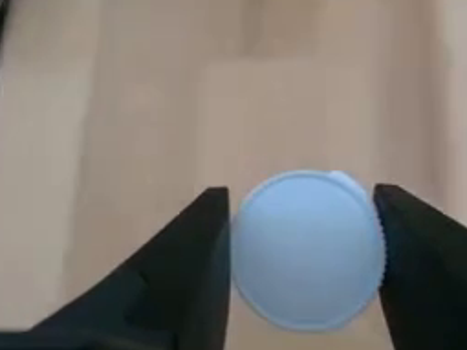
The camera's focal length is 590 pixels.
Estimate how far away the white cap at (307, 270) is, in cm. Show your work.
Real span ~ 2.6 cm
Edge pixels: (307, 171), (307, 330)
Span in the image = 330 - 171 = 159 px
Distance = focal length * real span / span in the image = 590 * 2.6 / 159 = 9.6 cm
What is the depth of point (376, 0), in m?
0.23
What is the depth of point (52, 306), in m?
0.22
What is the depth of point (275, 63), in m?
0.23
